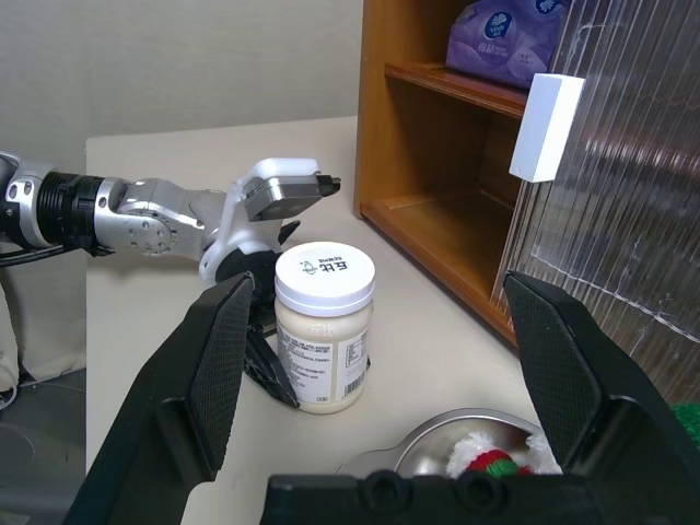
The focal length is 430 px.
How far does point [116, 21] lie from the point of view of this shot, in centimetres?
76 centimetres
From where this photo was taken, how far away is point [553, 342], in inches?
3 inches
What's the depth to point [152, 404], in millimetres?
66 millimetres
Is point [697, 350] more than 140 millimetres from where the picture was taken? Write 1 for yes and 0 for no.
1
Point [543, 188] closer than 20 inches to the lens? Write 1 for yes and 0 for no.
1
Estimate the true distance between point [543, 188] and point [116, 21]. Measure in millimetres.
830 millimetres
